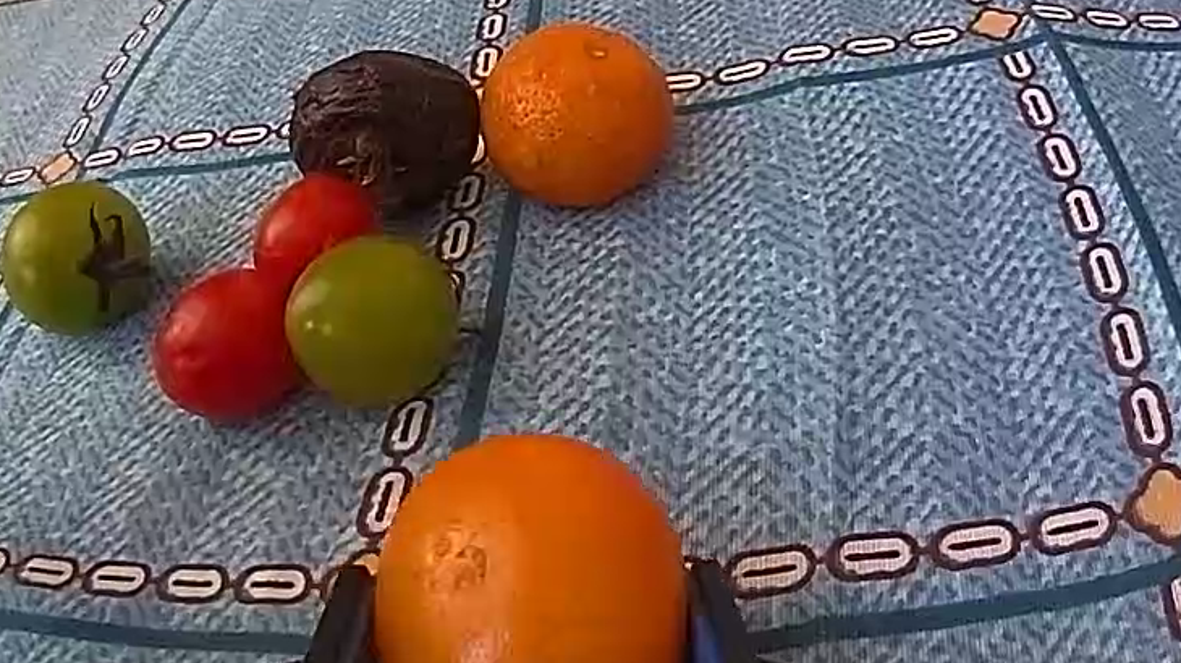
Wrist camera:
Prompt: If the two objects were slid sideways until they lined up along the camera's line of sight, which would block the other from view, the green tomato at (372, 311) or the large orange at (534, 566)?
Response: the large orange

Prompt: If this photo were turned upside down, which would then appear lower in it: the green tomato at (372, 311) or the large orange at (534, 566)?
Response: the green tomato

